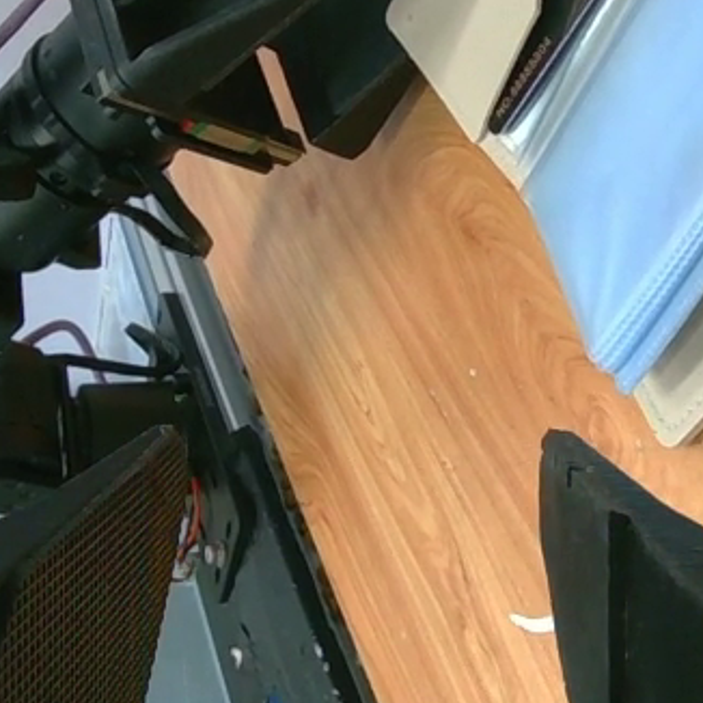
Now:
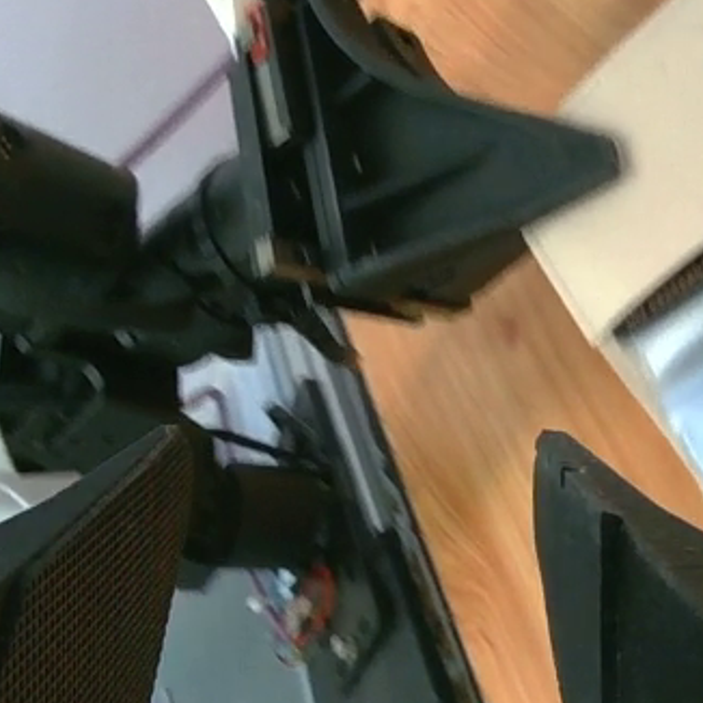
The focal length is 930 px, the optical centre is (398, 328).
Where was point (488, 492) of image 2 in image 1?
[311, 371]
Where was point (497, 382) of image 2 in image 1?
[306, 256]
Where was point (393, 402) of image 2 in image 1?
[234, 299]
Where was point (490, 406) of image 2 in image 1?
[304, 282]
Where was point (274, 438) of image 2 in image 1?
[138, 360]
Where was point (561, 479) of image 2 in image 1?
on the gripper
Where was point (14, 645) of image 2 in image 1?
on the gripper
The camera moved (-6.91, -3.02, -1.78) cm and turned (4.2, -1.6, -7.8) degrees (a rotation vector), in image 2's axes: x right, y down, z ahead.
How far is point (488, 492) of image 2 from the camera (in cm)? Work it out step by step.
Match in image 1: (311, 371)
Lens distortion: small
Without the rotation = (311, 371) rotated by (-4.2, 1.6, 7.8) degrees = (327, 429)
Disparity in x = 327 - 488 = -161 px
Pixels from centre = 327 - 398 = -71 px
Depth = (focal length * move right - pixels from centre * move ahead) / disparity = (930 * (-6.91) - (-71) * (-1.78)) / (-161) = (-6426.3 - 126.38) / (-161) = -6552.68 / (-161) = 40.7 cm
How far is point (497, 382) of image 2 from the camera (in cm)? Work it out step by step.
Match in image 1: (306, 256)
Lens distortion: small
Without the rotation = (306, 256) rotated by (-4.2, 1.6, 7.8) degrees = (338, 314)
Disparity in x = 338 - 497 = -159 px
Pixels from centre = 338 - 398 = -60 px
Depth = (focal length * move right - pixels from centre * move ahead) / disparity = (930 * (-6.91) - (-60) * (-1.78)) / (-159) = (-6426.3 - 106.8) / (-159) = -6533.1 / (-159) = 41.1 cm
